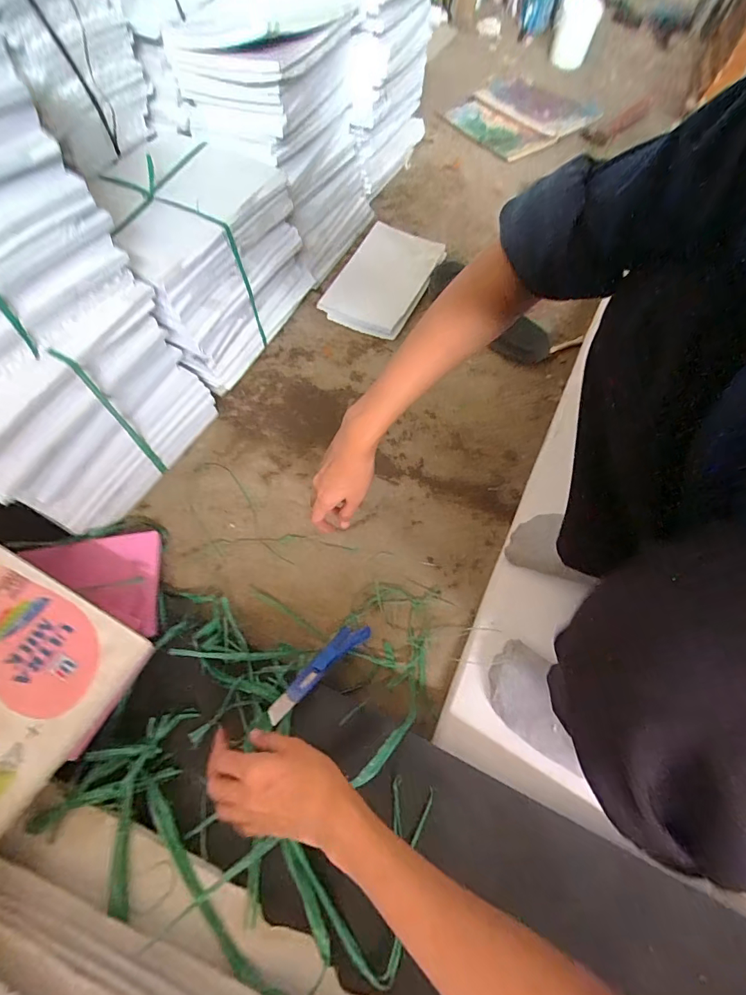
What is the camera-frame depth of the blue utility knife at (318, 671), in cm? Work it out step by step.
Edges: (268, 719), (366, 626)
True size across the line of sight ≈ 15.7 cm
Apparent size = √((366 − 268)² + (719 − 626)²) = 135 px
Focal length ≈ 430 px
Depth = focal length × true size ÷ apparent size = 430 × 15.7 ÷ 135 = 50.0 cm
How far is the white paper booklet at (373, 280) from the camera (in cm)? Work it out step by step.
Edges: (410, 234), (351, 330)
True size across the line of sight ≈ 22.0 cm
Apparent size = √((410 − 351)² + (330 − 234)²) = 113 px
Depth = focal length × true size ÷ apparent size = 430 × 22.0 ÷ 113 = 83.7 cm
